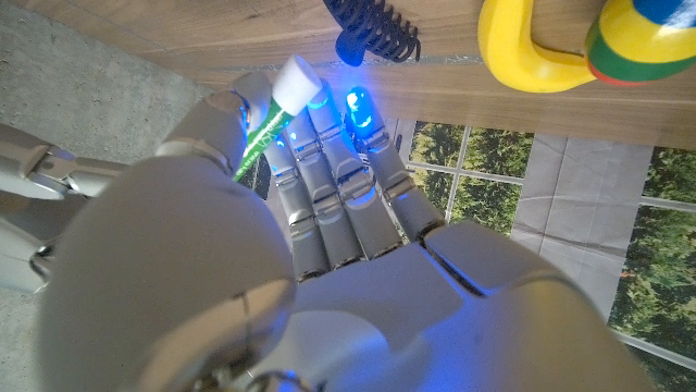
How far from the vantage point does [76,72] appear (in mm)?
611

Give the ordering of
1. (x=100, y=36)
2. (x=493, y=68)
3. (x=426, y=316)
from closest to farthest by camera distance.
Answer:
(x=426, y=316), (x=493, y=68), (x=100, y=36)

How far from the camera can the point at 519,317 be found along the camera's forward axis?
0.167 ft

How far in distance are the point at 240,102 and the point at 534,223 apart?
541 mm

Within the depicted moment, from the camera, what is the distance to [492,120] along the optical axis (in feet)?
1.47

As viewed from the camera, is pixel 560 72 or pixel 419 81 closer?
pixel 560 72

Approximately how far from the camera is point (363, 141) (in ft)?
0.40

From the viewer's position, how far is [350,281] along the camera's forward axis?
7.3 cm

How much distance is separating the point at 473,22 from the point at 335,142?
8.00 inches

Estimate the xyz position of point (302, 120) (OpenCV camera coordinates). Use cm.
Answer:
(-2.0, -3.8, 12.3)

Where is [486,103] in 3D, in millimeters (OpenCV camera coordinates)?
(230, -143, 388)

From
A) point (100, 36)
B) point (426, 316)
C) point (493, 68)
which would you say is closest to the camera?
point (426, 316)

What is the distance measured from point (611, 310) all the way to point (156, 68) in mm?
1174

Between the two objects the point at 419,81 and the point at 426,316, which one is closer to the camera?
the point at 426,316

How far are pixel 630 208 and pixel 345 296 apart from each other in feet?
1.83

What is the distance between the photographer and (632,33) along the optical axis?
0.13 meters

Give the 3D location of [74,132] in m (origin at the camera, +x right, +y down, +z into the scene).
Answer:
(-0.697, -0.165, 0.633)

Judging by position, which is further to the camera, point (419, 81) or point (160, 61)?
point (160, 61)

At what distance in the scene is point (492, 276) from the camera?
0.06 meters

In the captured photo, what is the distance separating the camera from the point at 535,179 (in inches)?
17.95

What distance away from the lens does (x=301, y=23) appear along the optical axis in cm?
29.9

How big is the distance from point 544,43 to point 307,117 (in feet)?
0.80

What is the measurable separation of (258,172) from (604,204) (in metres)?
0.92
